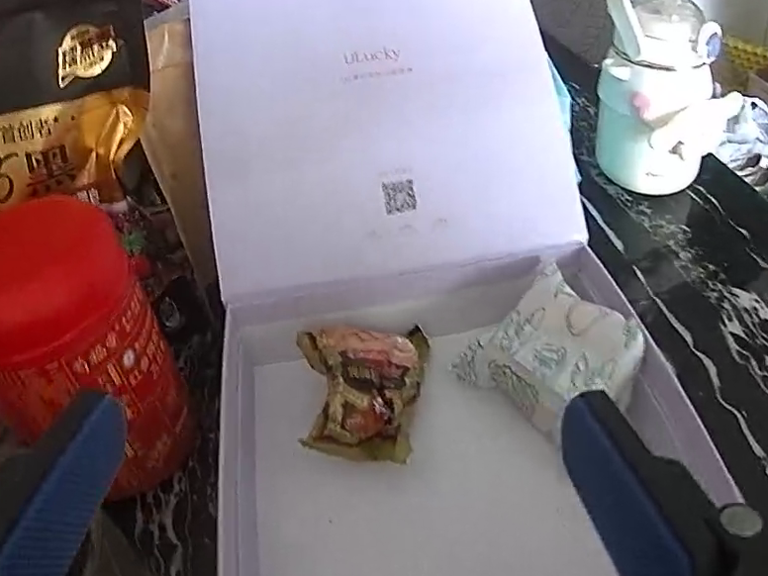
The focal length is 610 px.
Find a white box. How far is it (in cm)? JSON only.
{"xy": [367, 42], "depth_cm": 36.9}
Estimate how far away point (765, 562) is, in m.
0.055
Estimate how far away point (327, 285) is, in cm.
35.1
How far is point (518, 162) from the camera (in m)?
0.358
